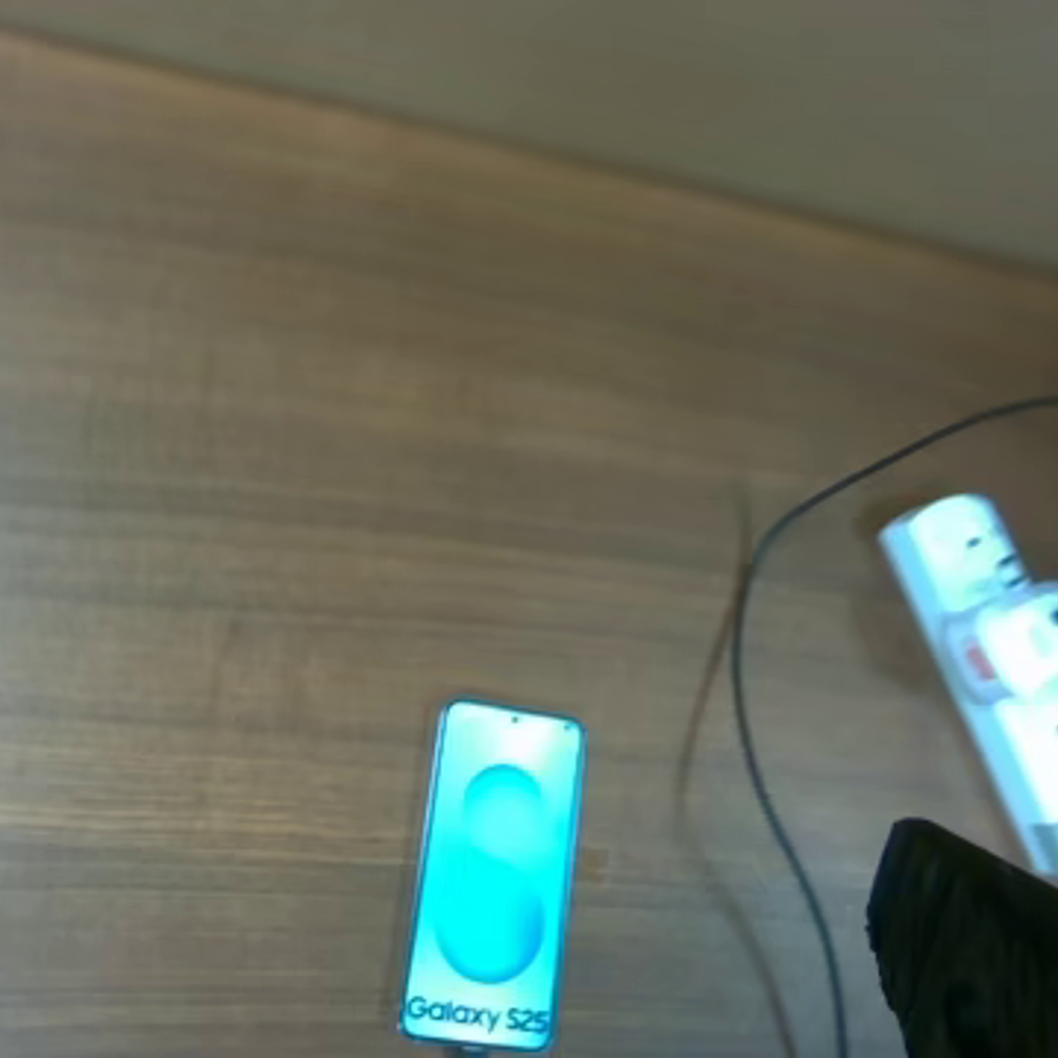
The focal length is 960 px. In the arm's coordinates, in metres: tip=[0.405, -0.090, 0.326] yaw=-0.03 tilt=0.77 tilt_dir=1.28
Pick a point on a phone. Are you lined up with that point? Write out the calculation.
Phone: at (512, 750)
Spot straight below the gripper: (228, 818)
Gap right in the picture ≈ 0.128 m
Gap up in the picture ≈ 0.031 m
Picture right, in the arm's axes = (cos(yaw), sin(yaw)) = (cos(-0.03), sin(-0.03)) = (1.000, -0.030)
Picture up, in the arm's axes = (-sin(yaw), cos(yaw)) = (0.030, 1.000)
Move = gap right · picture right + gap up · picture up = 0.128 · (1.000, -0.030) + 0.031 · (0.030, 1.000) = (0.129, 0.027) m
New position = tip + move = (0.405, -0.090) + (0.129, 0.027) = (0.534, -0.063) m
Length of the move = √(0.129² + 0.027²) = 0.132 m
Lined up (within 0.02 m)? 0.132 ≥ 0.02, so no
